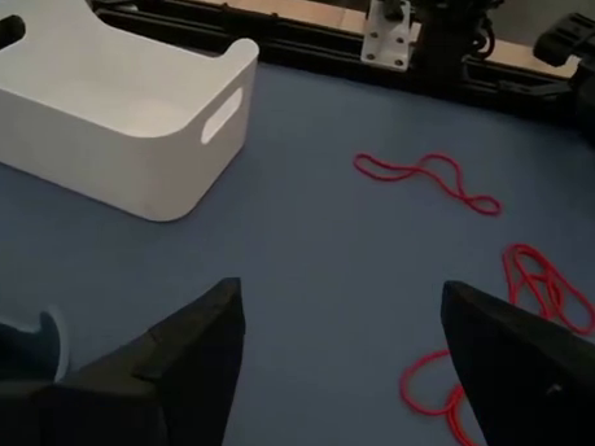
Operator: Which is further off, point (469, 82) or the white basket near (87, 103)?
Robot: point (469, 82)
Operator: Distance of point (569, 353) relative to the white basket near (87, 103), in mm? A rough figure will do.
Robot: 395
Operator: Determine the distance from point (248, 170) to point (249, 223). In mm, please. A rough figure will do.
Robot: 56
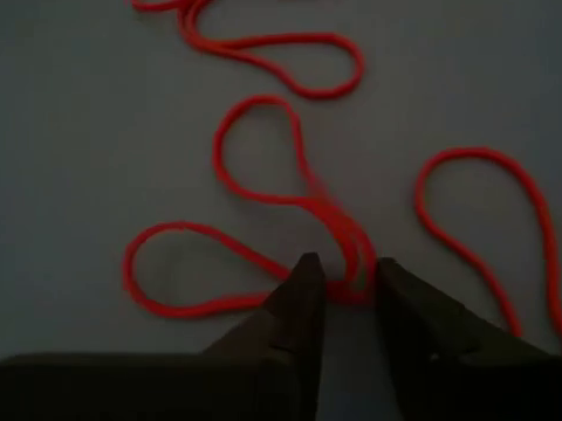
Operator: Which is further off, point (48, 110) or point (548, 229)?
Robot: point (48, 110)
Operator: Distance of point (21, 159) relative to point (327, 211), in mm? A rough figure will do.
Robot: 107
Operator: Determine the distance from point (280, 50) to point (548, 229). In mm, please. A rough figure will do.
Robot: 104
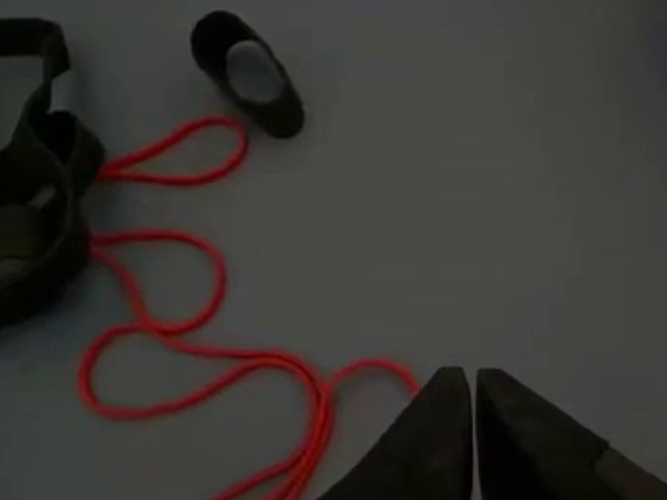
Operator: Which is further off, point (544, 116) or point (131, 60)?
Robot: point (131, 60)
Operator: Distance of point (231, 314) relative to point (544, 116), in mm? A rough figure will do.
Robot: 129
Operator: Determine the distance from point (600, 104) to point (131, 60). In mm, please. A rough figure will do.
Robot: 189
